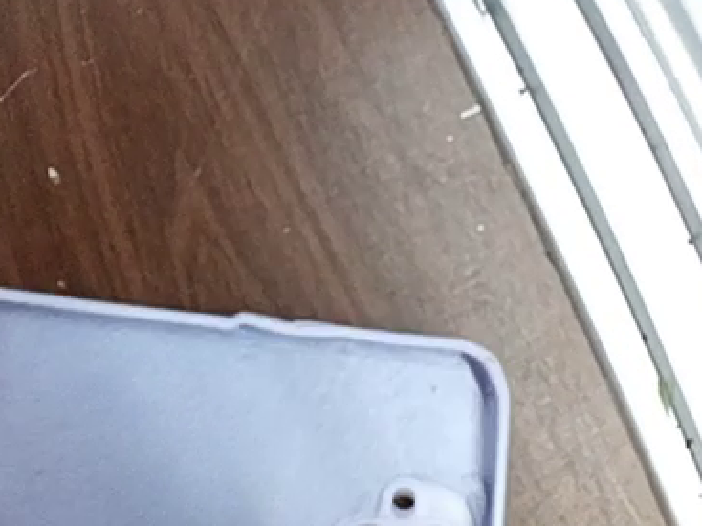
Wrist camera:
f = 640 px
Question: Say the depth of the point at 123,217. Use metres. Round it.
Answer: From the viewpoint of this photo, the point at 123,217 is 0.17 m away.

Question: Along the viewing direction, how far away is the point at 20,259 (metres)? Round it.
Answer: By my estimate, the point at 20,259 is 0.17 m from the camera.

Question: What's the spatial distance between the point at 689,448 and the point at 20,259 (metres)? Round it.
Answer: The actual distance between the point at 689,448 and the point at 20,259 is close to 0.20 m.

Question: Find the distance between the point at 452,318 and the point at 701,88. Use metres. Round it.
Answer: The distance of the point at 452,318 from the point at 701,88 is about 0.11 m.

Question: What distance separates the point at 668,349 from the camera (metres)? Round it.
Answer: The camera depth at the point at 668,349 is 0.17 m.

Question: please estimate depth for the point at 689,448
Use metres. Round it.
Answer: The camera depth at the point at 689,448 is 0.17 m.

